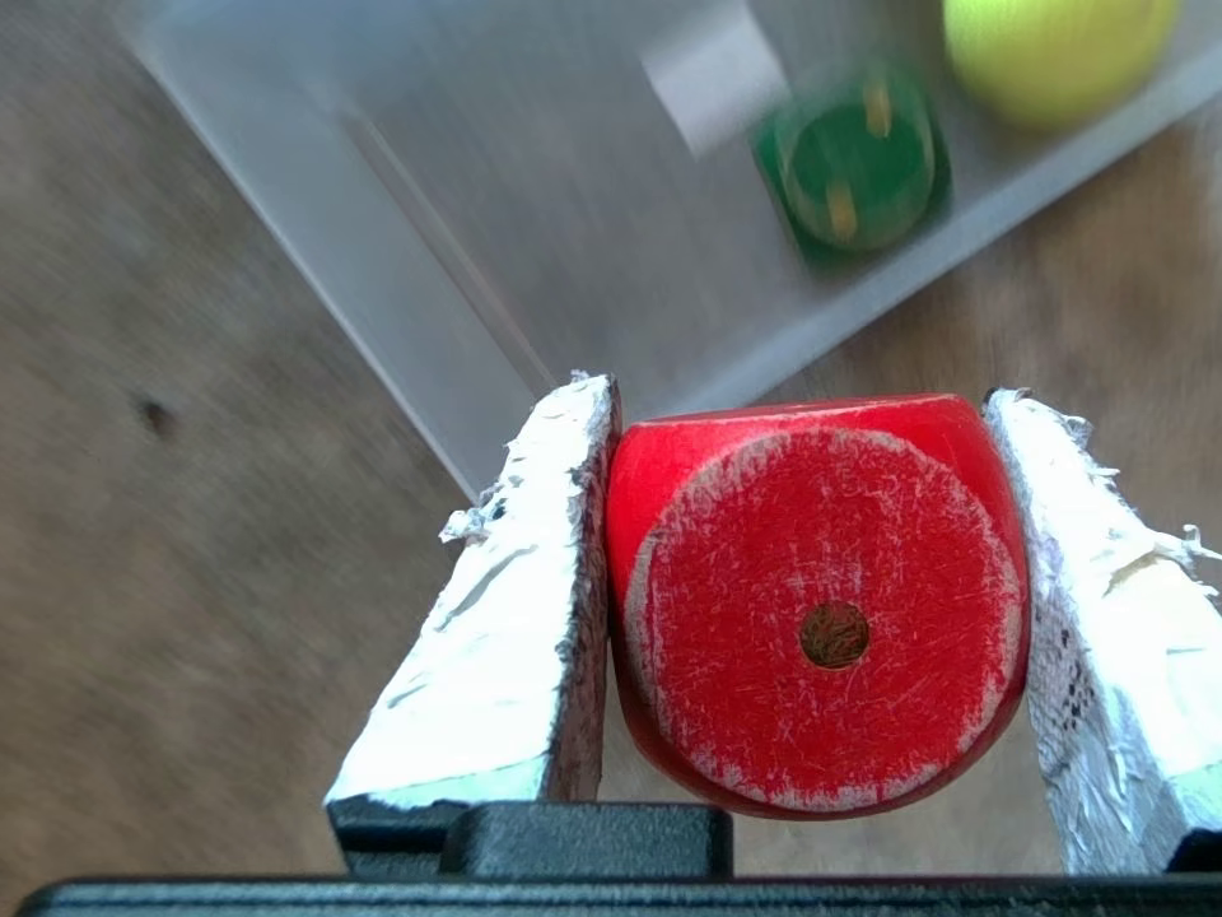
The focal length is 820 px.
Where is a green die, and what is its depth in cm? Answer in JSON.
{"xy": [854, 167], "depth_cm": 25.3}
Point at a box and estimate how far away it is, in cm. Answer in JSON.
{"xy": [427, 255], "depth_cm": 31.0}
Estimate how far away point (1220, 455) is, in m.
0.313
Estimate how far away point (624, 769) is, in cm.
32.6
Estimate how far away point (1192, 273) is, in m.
0.305
